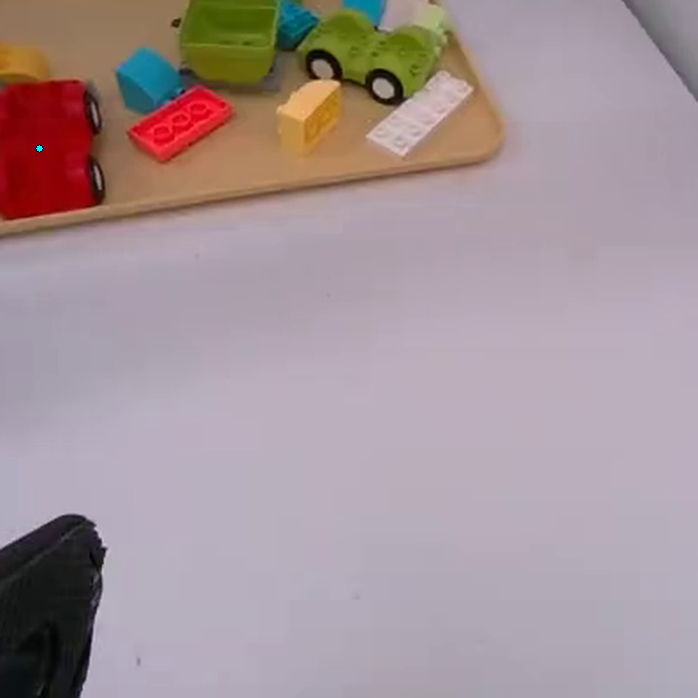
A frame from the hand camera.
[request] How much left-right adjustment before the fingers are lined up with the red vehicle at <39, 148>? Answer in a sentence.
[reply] The arm's lateral step to align the jaws with the red vehicle at <39, 148> is 9.3 inches to the left.
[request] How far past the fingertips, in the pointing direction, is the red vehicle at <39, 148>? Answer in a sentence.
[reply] Ignoring sideways offset, the red vehicle at <39, 148> is ahead of the fingertips along the approach axis by 13.3 inches.
